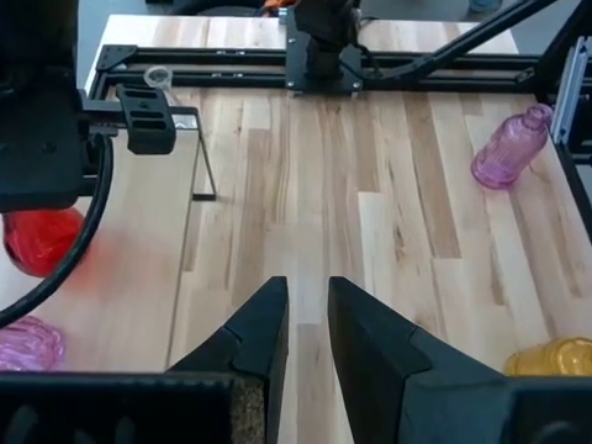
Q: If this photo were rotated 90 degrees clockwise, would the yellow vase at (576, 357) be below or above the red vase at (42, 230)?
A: Below.
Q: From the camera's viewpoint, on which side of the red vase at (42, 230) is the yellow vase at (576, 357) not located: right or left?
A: Left.
